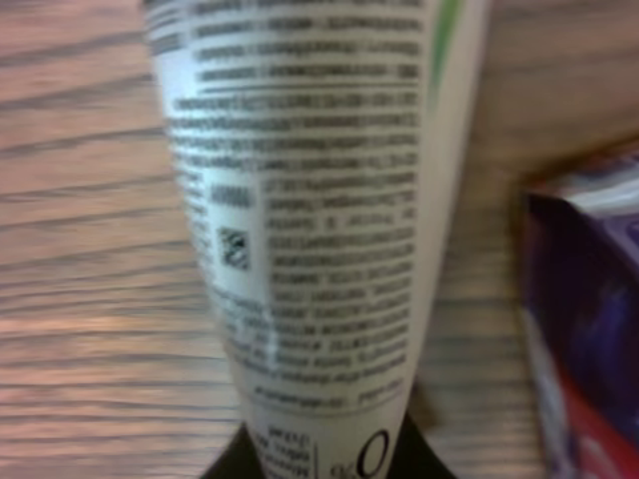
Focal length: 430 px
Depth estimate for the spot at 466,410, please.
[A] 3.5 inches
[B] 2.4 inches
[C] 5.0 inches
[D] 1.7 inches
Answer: C
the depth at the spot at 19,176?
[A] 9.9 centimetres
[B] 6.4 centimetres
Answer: A
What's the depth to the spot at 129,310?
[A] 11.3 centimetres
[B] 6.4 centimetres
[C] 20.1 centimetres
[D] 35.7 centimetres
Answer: A
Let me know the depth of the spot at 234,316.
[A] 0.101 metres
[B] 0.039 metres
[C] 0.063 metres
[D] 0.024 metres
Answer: C
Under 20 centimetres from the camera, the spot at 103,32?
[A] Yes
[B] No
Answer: A
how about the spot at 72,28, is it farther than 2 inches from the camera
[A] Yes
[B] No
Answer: A
